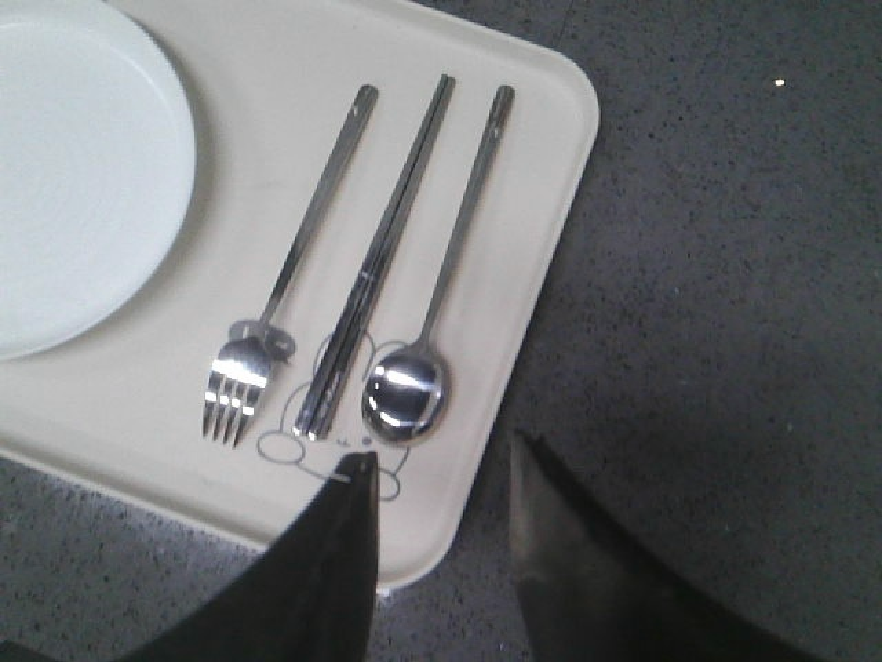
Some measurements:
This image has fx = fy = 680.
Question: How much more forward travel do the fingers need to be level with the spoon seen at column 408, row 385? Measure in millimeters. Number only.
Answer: 181

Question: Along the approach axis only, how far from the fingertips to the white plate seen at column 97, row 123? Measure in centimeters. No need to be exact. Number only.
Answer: 24

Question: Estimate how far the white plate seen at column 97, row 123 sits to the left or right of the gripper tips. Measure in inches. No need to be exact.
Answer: 7 to the left

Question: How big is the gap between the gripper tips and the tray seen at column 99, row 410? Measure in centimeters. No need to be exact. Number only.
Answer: 25

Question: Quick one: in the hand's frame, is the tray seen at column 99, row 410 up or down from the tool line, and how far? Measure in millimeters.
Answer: 78 down

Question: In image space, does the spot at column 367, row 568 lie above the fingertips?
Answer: no

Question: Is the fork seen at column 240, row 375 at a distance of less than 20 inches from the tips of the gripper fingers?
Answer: yes

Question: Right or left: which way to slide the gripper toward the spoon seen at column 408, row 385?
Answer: left

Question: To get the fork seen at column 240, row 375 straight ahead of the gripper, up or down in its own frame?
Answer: down

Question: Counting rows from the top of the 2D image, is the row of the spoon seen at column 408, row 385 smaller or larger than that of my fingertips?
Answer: smaller

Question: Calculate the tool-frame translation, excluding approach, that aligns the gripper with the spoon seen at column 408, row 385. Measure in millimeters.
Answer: 17 to the left, 68 down

